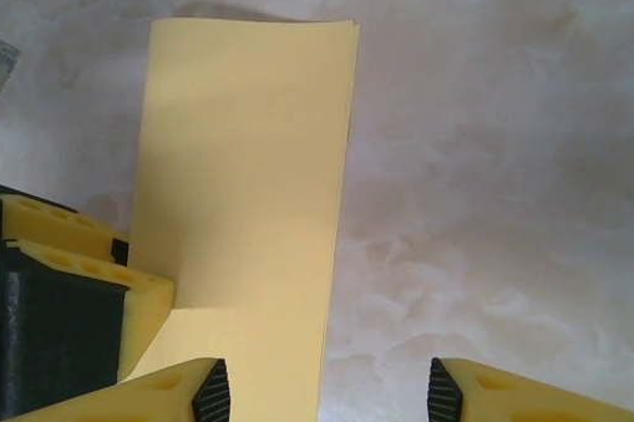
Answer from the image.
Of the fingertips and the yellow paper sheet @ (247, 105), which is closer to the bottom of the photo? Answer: the fingertips
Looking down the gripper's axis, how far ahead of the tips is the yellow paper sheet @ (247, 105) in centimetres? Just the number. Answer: 13.1
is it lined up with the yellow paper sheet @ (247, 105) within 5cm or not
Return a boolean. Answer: true
